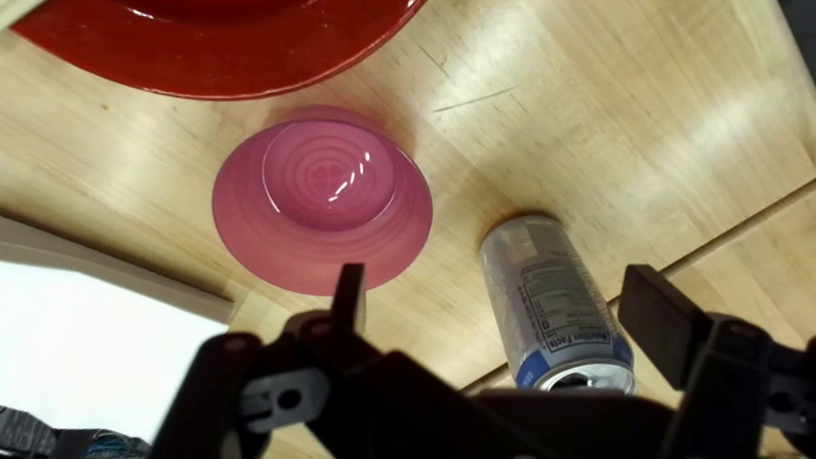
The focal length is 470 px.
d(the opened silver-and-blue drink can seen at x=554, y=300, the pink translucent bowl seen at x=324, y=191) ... 15.4 centimeters.
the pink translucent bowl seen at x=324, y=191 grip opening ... 11.5 centimeters.
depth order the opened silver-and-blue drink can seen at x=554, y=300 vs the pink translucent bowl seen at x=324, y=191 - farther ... The pink translucent bowl.
